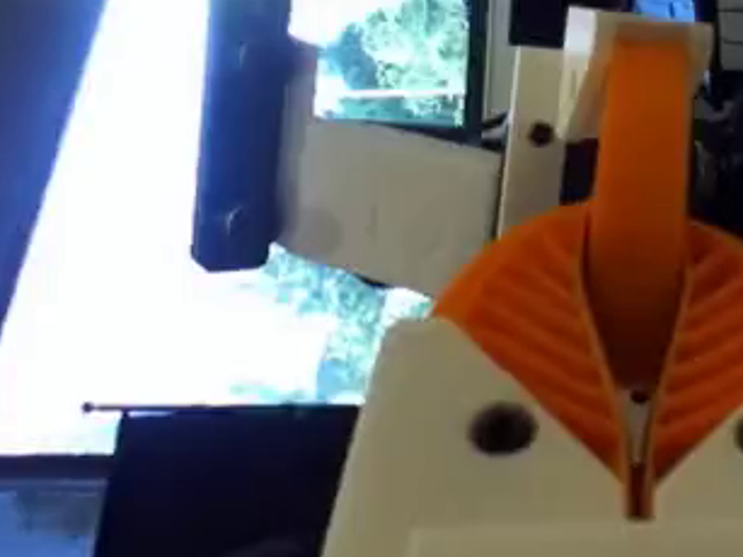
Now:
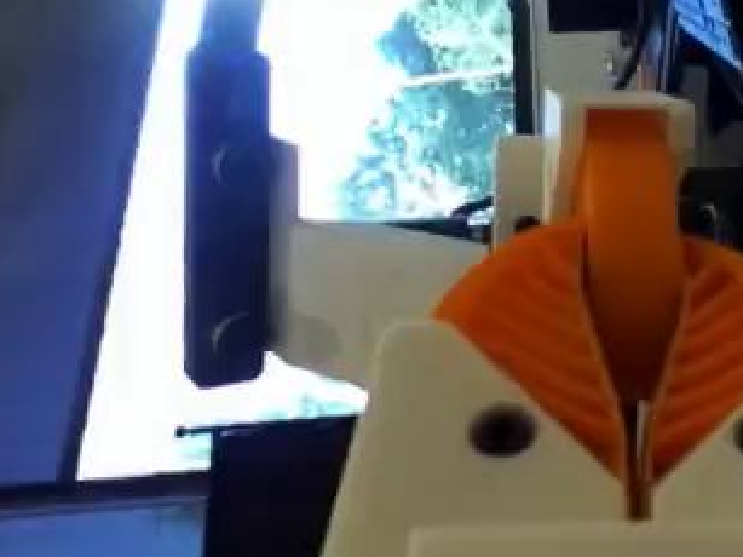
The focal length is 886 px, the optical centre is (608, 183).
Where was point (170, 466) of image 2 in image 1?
[67, 447]
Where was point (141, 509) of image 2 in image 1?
[24, 492]
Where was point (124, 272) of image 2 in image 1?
[41, 243]
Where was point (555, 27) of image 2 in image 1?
[514, 39]
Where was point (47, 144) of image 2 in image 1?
out of view
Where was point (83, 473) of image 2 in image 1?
out of view
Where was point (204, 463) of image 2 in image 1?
[106, 446]
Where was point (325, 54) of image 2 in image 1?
hidden
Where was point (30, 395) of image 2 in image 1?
out of view
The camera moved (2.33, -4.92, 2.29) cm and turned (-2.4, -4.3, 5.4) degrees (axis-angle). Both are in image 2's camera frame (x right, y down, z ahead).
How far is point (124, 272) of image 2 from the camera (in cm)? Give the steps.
Match in image 1: (41, 243)
Lens distortion: small
With the camera's turn undone = (41, 243) rotated by (2.4, 4.3, -5.4) degrees = (138, 252)
Parallax in y = 252 - 272 = -20 px
Pixels from centre = 252 - 183 = 69 px
Depth = (focal length * move down - pixels from centre * move ahead) / parallax = (886 * (-4.92) - 69 * 2.29) / (-20) = (-4359.12 - 158.01) / (-20) = -4517.13 / (-20) = 225.9 cm
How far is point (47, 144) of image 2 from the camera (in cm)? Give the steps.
Match in image 1: out of view, so can't triangulate
Estimated depth ≈ 231.2 cm
